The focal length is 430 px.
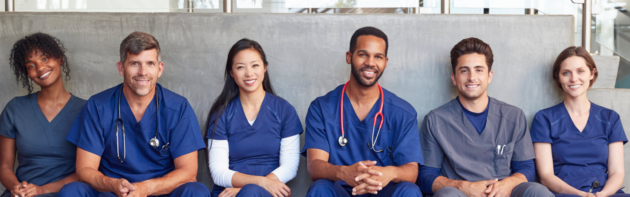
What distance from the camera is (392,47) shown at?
2.88 m

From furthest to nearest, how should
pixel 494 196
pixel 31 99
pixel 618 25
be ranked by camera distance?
pixel 618 25 → pixel 31 99 → pixel 494 196

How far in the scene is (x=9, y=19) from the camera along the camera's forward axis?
2.86 m

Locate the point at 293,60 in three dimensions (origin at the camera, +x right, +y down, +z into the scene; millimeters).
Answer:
(-141, -252, 2881)

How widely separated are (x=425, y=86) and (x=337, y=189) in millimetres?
1116

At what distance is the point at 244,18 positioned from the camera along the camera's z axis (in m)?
2.88

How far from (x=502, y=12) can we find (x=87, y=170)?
2756 millimetres

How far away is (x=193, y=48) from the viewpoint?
287cm

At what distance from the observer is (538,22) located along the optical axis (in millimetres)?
2873

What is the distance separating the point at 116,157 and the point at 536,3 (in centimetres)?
293

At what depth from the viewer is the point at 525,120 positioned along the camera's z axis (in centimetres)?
254

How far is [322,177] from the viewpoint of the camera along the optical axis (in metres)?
2.18

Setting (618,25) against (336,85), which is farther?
(618,25)

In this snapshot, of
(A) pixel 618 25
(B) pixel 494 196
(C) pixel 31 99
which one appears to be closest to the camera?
(B) pixel 494 196

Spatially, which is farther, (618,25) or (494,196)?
(618,25)

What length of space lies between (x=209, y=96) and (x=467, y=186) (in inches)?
66.4

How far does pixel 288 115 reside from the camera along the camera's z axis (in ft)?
8.16

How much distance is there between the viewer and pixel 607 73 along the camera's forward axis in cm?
295

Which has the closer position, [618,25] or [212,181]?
[212,181]

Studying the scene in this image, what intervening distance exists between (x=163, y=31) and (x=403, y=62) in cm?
161

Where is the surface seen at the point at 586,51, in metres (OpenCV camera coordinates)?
(1.65, -0.28, 2.63)

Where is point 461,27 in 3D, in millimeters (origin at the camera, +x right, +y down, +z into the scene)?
(975, -474, 2873)

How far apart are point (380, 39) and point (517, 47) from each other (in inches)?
43.5
